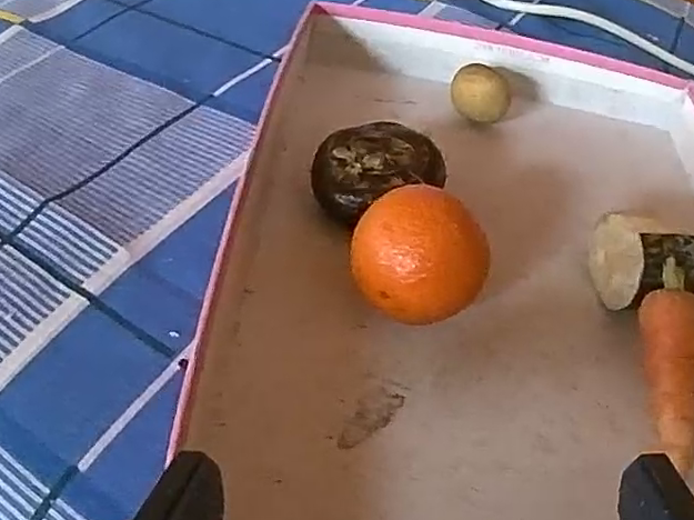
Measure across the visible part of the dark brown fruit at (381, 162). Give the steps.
Real span: about 4.4 cm
Opposite edges: (312, 194), (430, 140)
Span in pixels = sqrt((430 - 312)^2 + (194 - 140)^2) = 130 px
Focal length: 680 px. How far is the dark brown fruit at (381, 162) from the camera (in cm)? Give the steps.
Distance from the camera = focal length * real span / span in pixels = 680 * 4.4 / 130 = 23.0 cm
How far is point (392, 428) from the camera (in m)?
0.179
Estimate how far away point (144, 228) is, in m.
0.213
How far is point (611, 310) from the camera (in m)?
0.226
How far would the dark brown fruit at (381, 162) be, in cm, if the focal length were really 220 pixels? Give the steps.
Distance from the camera = focal length * real span / span in pixels = 220 * 4.4 / 130 = 7.4 cm
